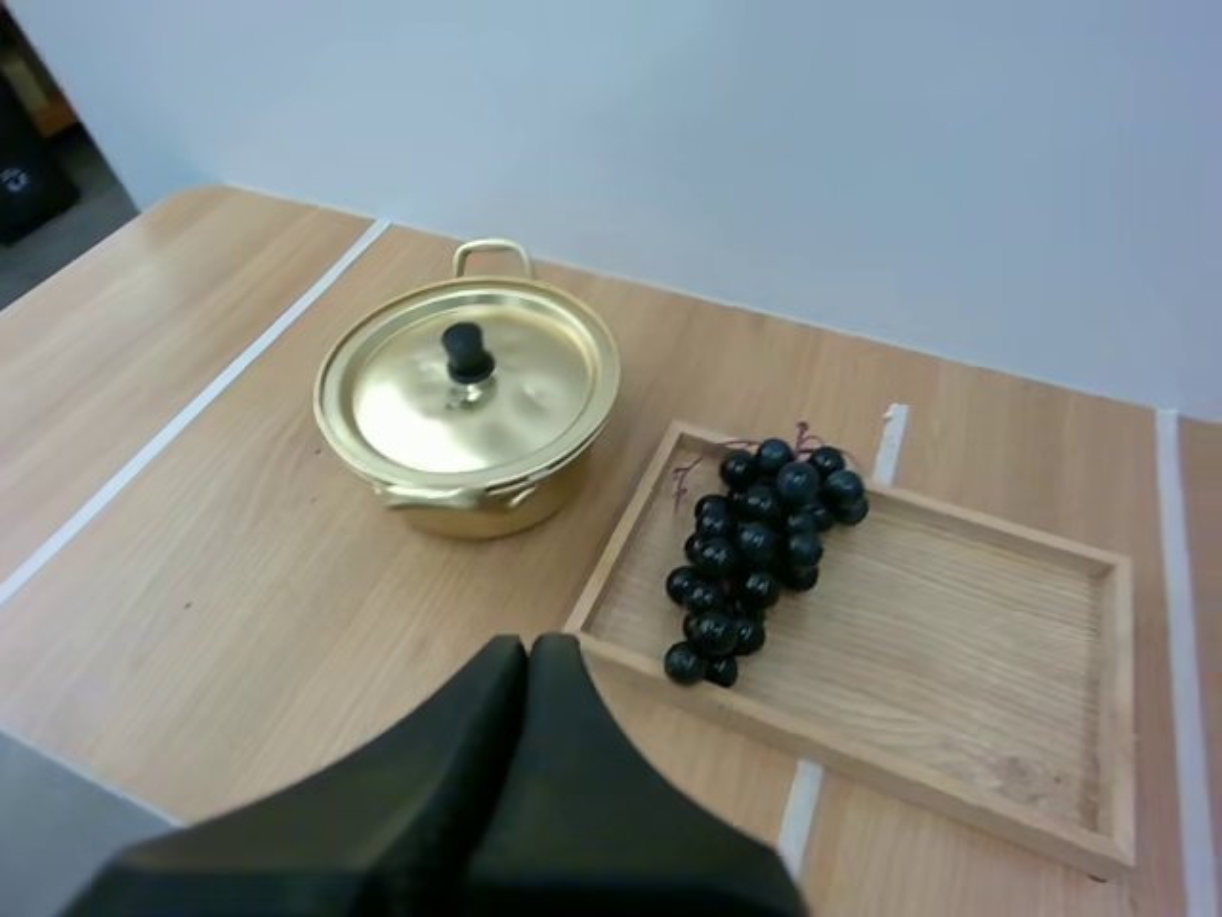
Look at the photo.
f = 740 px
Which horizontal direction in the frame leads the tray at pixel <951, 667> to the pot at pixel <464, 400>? Left.
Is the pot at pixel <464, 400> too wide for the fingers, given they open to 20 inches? No.
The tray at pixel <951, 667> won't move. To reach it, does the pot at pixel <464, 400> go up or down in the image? Down.
